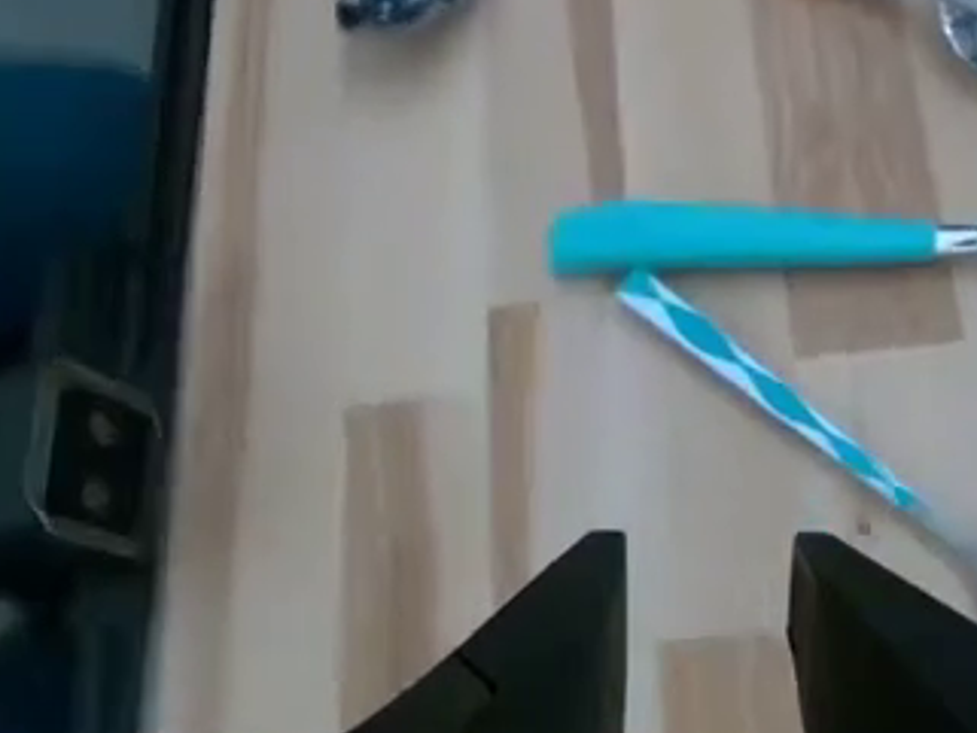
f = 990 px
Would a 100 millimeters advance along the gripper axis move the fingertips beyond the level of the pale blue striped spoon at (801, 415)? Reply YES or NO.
NO.
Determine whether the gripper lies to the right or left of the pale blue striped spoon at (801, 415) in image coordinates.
Left.
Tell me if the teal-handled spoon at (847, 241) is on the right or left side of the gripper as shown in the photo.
Right.
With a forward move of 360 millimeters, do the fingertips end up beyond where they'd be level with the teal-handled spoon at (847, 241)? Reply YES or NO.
YES.
